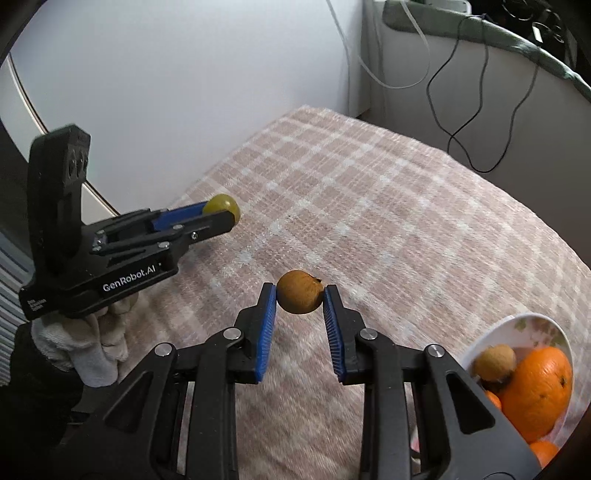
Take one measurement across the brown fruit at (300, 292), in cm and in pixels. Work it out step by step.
Physical size ≈ 2.5 cm
Edge pixels: (300, 270), (300, 314)
Size in pixels = 314 − 270 = 44 px
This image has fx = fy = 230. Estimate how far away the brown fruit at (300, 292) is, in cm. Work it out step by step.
Distance = focal length × physical size ÷ size in pixels = 230 × 2.5 ÷ 44 = 13.1 cm
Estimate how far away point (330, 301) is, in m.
0.10
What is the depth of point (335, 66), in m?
0.38
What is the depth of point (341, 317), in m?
0.09
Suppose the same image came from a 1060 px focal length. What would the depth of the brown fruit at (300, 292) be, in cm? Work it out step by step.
Distance = focal length × physical size ÷ size in pixels = 1060 × 2.5 ÷ 44 = 60.2 cm
